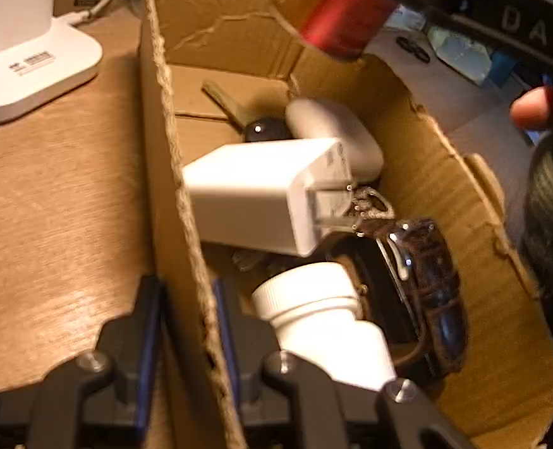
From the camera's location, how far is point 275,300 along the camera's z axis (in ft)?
0.390

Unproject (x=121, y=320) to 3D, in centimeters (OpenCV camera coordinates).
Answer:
(-3.9, 2.5, 9.2)

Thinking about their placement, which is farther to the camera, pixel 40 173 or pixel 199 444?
pixel 40 173

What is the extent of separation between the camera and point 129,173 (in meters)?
0.168

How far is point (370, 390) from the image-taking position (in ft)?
0.269

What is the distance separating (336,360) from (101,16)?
28.3 centimetres

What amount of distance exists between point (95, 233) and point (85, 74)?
0.104 metres

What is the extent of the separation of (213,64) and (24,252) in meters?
0.177

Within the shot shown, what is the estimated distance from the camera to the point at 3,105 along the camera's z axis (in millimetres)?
142

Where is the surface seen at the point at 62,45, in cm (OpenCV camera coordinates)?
(-12.2, -10.7, 18.6)

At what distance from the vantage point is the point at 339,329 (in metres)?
0.112

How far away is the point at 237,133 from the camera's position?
21.4 cm

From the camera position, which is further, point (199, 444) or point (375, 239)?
point (375, 239)

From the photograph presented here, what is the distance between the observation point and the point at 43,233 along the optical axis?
0.131 meters

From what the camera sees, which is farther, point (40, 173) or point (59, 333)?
point (40, 173)

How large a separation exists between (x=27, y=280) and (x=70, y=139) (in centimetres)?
7.9

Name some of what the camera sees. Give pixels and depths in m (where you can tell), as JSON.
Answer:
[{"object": "brown watch", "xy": [431, 289], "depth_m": 0.111}, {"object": "white bottle", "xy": [323, 321], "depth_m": 0.114}, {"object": "white charger", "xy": [267, 195], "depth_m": 0.121}, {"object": "torn cardboard box", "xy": [178, 176]}, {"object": "white earbud case", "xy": [339, 131]}]

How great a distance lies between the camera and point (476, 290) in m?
0.148
